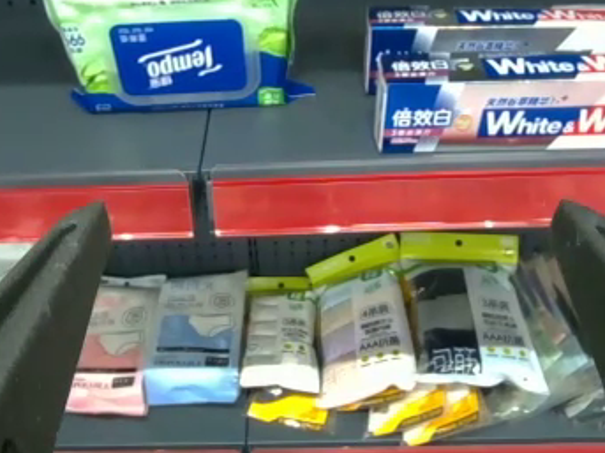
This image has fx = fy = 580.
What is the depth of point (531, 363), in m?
0.641
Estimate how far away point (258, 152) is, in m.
0.402
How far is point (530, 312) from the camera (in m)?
0.728
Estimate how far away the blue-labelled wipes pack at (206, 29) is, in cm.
41.1
